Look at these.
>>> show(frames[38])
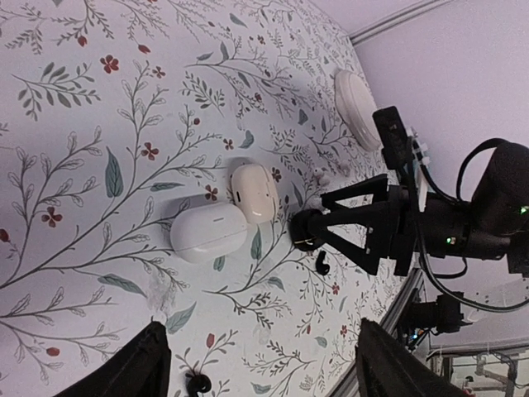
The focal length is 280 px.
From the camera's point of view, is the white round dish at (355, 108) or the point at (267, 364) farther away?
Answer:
the white round dish at (355, 108)
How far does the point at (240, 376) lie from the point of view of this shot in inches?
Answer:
8.1 inches
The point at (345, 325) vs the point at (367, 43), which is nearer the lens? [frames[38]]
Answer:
the point at (345, 325)
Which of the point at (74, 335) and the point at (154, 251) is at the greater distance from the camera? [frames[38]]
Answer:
the point at (154, 251)
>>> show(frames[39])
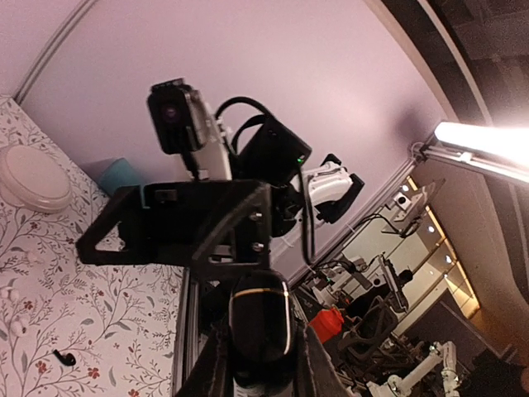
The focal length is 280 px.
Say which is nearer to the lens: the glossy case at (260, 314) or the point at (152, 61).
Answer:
the glossy case at (260, 314)
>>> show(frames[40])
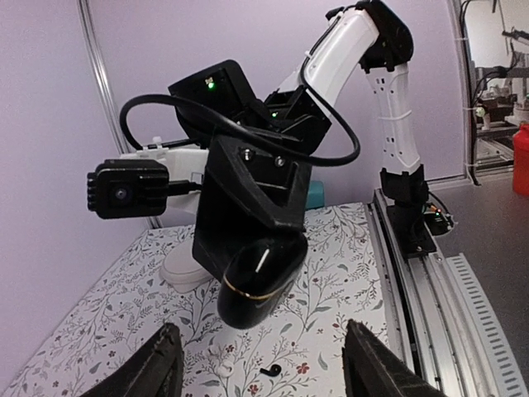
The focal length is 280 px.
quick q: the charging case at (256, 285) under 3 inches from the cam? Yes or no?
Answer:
no
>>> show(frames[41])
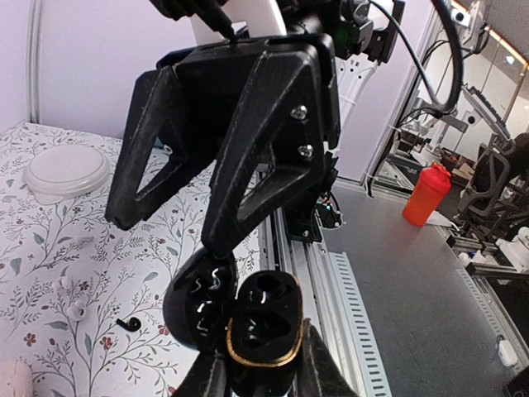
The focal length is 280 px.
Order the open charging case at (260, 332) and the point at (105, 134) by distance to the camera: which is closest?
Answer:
the open charging case at (260, 332)
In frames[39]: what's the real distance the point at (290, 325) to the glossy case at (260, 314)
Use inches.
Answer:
0.4 inches
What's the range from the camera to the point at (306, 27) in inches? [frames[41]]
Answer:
6.6 inches
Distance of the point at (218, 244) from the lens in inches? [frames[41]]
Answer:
3.6 inches
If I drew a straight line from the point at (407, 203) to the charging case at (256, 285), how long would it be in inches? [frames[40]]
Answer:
19.0 inches
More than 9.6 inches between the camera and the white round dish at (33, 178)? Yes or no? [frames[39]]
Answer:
yes
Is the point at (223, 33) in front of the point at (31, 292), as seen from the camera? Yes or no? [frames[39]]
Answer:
no
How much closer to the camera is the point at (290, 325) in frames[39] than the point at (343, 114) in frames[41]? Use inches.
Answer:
15.0 inches
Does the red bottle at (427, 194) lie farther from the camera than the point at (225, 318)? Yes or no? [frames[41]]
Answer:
yes
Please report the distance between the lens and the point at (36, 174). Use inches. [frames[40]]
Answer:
21.2 inches
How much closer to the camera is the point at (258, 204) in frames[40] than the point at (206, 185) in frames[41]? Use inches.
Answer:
18.0 inches
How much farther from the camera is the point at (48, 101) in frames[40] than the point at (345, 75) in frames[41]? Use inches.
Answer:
5.5 inches
